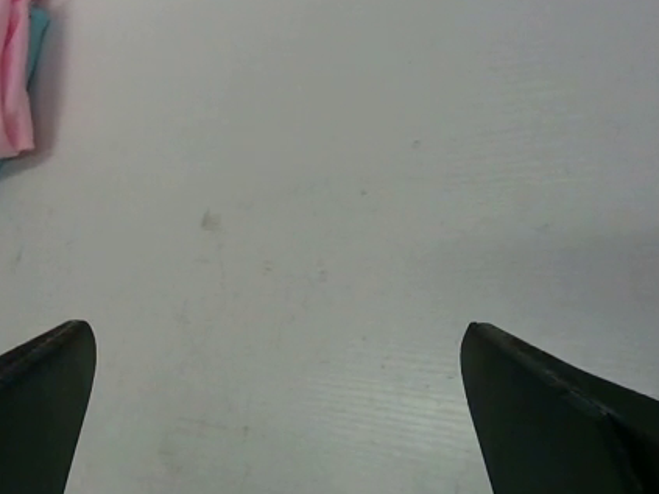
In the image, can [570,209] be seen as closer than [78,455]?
Yes

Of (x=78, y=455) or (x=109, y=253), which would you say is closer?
(x=78, y=455)

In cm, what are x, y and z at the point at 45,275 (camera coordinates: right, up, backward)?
(-21.7, -2.2, -45.2)

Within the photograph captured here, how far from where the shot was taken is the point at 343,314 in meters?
0.33

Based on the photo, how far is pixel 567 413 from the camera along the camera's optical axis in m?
0.10

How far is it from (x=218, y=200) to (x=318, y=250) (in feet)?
0.28

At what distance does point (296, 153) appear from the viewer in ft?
1.23

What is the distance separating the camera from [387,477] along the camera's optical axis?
0.29 meters

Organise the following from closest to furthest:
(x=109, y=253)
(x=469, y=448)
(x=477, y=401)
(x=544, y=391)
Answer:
(x=544, y=391)
(x=477, y=401)
(x=469, y=448)
(x=109, y=253)

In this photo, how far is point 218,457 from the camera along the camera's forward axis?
0.34 meters

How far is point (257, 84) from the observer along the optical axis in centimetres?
40.9

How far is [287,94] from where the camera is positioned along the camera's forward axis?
1.295 ft

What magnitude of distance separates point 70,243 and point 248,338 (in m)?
0.19

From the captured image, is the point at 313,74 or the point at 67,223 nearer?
the point at 313,74

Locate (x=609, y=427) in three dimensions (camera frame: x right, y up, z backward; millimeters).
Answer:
(37, -24, -84)

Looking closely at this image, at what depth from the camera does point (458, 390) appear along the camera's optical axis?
289 mm

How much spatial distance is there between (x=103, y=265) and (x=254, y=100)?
0.16 m

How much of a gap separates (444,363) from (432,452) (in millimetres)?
41

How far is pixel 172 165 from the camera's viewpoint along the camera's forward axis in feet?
1.39

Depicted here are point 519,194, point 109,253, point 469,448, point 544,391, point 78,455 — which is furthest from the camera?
point 109,253

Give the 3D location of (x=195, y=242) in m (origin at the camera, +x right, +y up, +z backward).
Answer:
(-0.087, 0.003, -0.392)

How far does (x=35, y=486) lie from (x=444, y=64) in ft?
0.99

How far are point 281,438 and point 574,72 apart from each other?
237 millimetres
